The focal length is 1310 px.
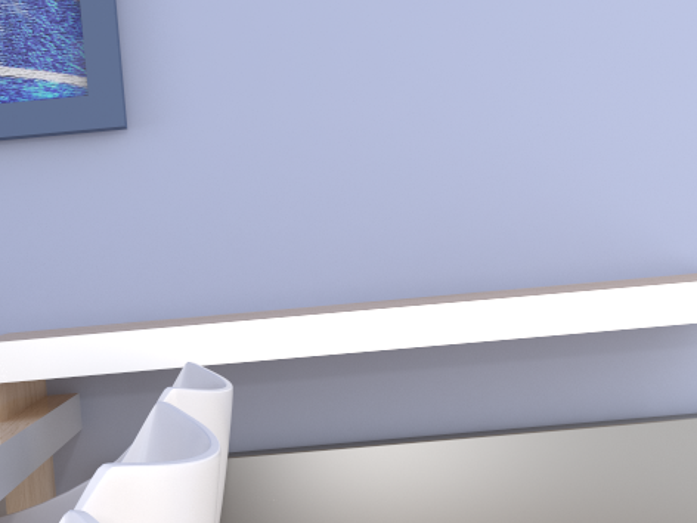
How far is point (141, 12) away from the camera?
2.41m

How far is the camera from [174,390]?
4.67 ft

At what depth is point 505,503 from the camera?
2364 millimetres

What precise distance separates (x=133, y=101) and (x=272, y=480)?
0.74 meters

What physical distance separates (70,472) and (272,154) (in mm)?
699

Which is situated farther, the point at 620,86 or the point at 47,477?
the point at 620,86

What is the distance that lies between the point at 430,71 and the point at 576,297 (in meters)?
0.63

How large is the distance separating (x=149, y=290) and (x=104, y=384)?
0.20 m

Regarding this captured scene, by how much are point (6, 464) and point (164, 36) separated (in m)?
1.01

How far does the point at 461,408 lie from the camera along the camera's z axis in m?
2.44

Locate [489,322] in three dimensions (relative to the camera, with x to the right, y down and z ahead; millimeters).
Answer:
(209, 92, 1981)

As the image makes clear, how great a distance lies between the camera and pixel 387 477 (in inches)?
92.5

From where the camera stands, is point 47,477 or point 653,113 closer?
point 47,477

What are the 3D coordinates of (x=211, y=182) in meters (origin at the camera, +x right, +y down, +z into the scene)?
(-0.25, -0.15, 2.41)

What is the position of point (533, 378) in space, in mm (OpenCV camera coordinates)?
(340, 218, 2451)

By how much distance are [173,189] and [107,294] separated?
9.0 inches

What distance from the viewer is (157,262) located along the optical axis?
2404 mm

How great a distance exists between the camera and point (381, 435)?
243 cm

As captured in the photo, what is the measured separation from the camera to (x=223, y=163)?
2.41 m

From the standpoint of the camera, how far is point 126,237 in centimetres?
240
